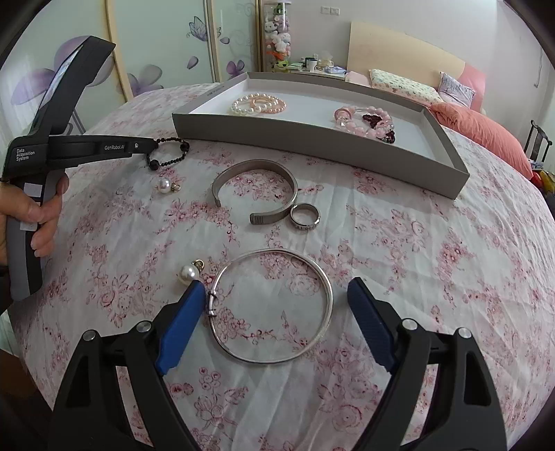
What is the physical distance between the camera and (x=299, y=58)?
5.332 ft

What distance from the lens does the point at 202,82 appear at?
114.9 cm

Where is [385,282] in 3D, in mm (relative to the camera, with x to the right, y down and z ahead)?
(68, 36, 119)

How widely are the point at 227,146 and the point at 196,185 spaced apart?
64 millimetres

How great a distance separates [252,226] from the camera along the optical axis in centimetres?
14.7

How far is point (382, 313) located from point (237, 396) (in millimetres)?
81

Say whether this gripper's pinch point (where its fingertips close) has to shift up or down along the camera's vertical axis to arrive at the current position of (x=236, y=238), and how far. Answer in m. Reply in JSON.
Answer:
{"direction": "up", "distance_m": 0.028}

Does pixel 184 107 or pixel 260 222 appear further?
pixel 184 107

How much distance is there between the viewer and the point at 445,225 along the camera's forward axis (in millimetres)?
145

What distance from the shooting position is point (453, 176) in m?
0.14

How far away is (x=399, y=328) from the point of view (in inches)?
2.60

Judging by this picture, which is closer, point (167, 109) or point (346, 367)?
point (346, 367)

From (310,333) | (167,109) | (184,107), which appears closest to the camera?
(310,333)

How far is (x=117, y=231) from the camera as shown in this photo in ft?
0.47

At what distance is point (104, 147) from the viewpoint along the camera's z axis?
0.392 ft

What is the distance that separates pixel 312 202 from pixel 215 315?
105 millimetres

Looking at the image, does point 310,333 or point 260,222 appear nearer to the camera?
point 310,333

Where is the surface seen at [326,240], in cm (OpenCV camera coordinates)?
(3.3, 1.0, 13.9)

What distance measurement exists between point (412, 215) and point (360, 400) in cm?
14.3

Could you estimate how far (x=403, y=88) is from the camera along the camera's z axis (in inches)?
46.79

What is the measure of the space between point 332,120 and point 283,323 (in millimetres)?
244

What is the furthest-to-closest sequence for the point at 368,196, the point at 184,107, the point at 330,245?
the point at 184,107
the point at 368,196
the point at 330,245

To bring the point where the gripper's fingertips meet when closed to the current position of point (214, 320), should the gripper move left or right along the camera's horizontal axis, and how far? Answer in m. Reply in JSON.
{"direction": "left", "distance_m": 0.036}

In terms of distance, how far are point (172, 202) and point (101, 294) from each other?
9.6 cm

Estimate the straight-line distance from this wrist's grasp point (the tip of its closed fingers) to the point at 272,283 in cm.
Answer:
0.9

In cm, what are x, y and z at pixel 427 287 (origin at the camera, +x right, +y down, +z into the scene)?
(10.1, 4.2, 11.4)

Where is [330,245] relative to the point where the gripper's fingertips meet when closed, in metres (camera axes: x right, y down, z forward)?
(0.034, -0.024, 0.008)
